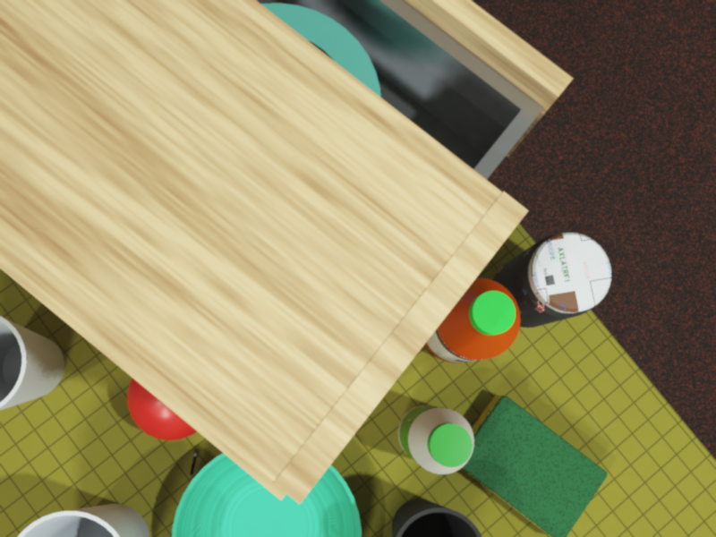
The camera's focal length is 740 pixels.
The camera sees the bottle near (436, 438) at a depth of 51.8 cm.
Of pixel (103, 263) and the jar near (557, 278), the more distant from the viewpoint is the jar near (557, 278).
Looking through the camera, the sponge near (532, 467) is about 61.3 cm away.
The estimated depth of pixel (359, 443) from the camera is 64.0 cm.
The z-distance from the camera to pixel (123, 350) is 30.0 cm.
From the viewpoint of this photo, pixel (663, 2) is 146.6 cm away.
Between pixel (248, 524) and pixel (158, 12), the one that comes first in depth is pixel (158, 12).
